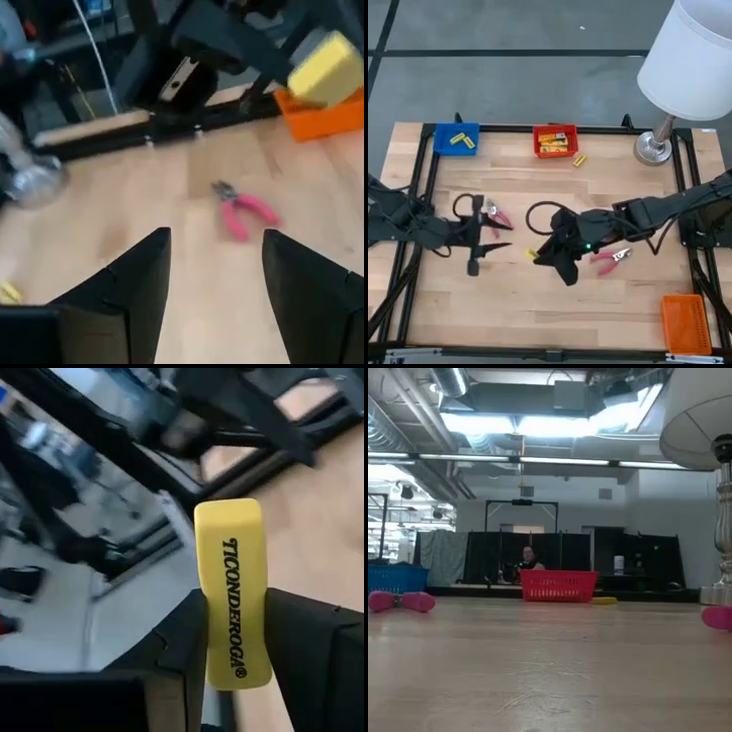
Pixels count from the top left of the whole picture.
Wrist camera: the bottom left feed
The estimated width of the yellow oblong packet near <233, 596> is 1.8 centimetres.
